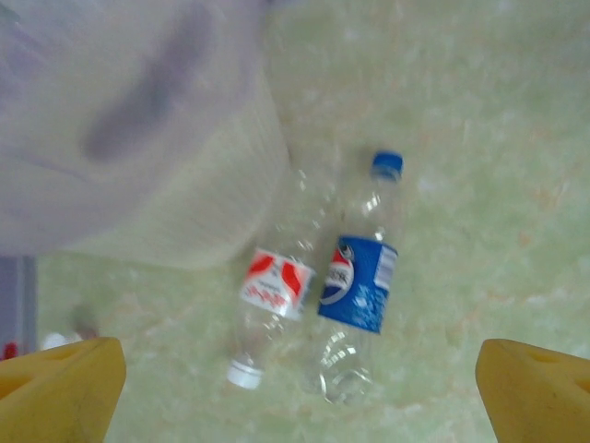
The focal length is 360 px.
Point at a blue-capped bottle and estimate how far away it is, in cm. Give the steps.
Position in the image: (353, 300)
Opposite edges: (328, 270), (390, 282)
Size in the image = √((390 − 328)² + (282 − 270)²) = 63 px
Physical size ≈ 5.5 cm
Distance from the camera = focal length × physical size / size in the image = 360 × 5.5 / 63 = 31.4 cm
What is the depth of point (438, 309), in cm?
35.0
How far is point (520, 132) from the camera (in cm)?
38.2
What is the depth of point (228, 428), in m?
0.355
